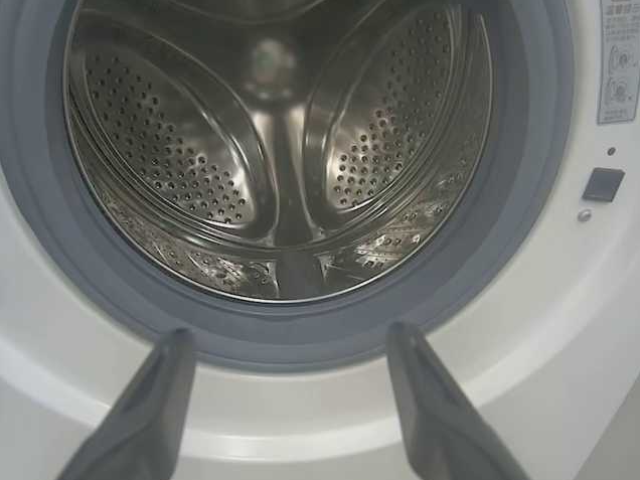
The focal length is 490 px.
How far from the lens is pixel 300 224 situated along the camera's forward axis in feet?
2.346

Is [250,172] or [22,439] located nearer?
[22,439]

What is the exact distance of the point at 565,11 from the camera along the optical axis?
281mm

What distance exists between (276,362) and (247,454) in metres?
0.086

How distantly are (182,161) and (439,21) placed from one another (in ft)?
1.160

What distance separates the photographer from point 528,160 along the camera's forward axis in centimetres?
32.0

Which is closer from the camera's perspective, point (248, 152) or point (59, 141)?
point (59, 141)

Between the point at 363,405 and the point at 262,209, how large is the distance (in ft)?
1.182

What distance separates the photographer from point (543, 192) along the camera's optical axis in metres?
0.331

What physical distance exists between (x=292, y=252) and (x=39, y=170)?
0.443 m

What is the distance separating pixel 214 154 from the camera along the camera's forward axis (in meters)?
0.654

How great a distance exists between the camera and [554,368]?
38.4cm

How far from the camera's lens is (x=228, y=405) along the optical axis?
38.0 cm

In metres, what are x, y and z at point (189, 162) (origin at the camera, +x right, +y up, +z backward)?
(-0.170, 0.100, -0.655)

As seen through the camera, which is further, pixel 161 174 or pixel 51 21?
pixel 161 174

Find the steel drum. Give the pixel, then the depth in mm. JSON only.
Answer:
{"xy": [274, 131], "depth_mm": 644}

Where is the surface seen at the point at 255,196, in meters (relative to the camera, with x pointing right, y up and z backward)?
(-0.088, 0.057, -0.682)

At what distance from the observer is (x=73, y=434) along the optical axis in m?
0.346
